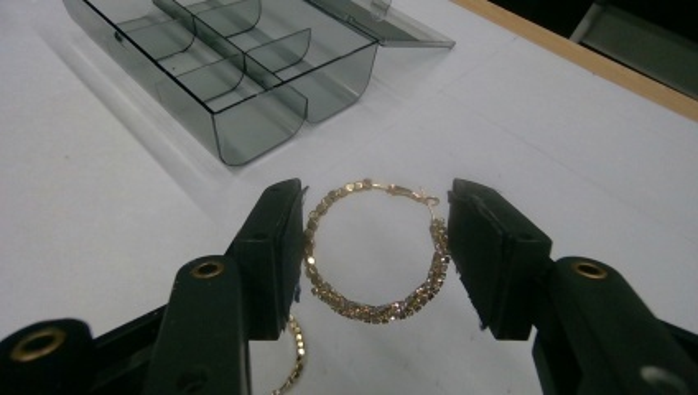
1. How far does the surface at [178, 107] lie from the point of view of this shot (cm)?
19.9 centimeters
2. Compute the depth of the surface at [506, 257] in camera coordinates. Use cm.
7.4 centimeters
3. how much farther is the surface at [657, 246] compared to the surface at [466, 305]
Use cm.
4.1 centimeters
4. What's the camera depth reading for the surface at [262, 117] (cm)?
19.1 centimeters
5. Does the surface at [66, 97] appear closer to the camera than the surface at [223, 290] in this picture?
no
